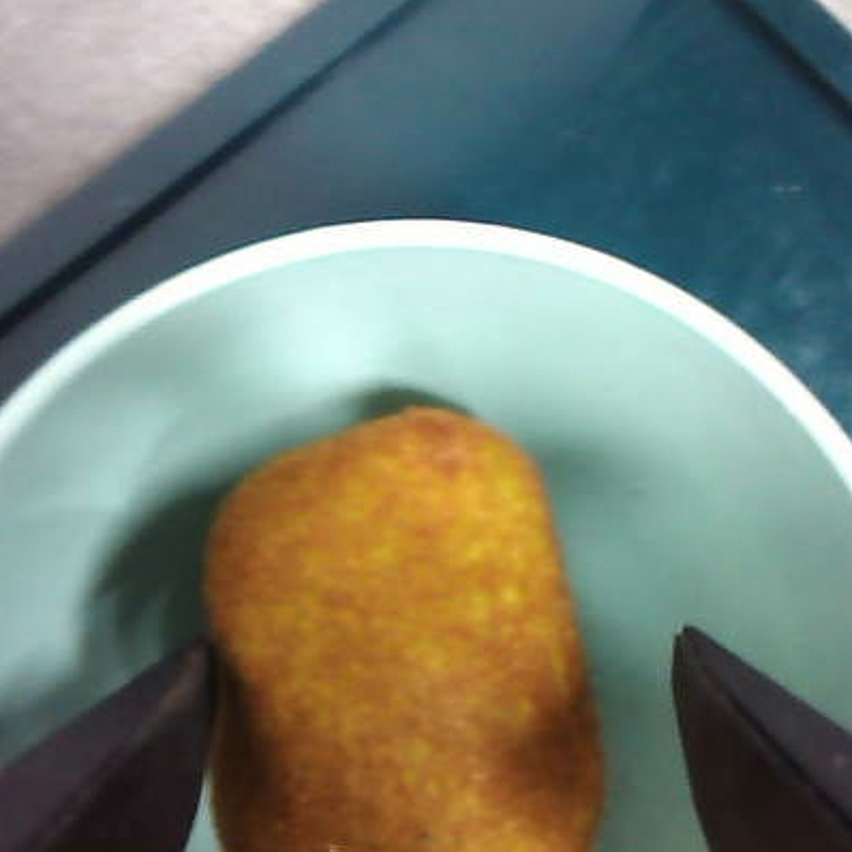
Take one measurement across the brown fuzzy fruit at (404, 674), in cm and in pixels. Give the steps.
Physical span: about 4.8 cm
Opposite edges: (218, 681), (588, 668)
Span in pixels = sqrt((588 - 218)^2 + (681 - 668)^2) = 370 px
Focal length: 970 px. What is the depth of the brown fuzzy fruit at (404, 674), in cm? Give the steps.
Distance = focal length * physical span / span in pixels = 970 * 4.8 / 370 = 12.6 cm
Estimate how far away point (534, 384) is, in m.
0.148
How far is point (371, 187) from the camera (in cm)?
18.3
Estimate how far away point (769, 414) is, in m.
0.131
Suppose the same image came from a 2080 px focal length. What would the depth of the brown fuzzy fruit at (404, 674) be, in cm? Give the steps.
Distance = focal length * physical span / span in pixels = 2080 * 4.8 / 370 = 27.0 cm
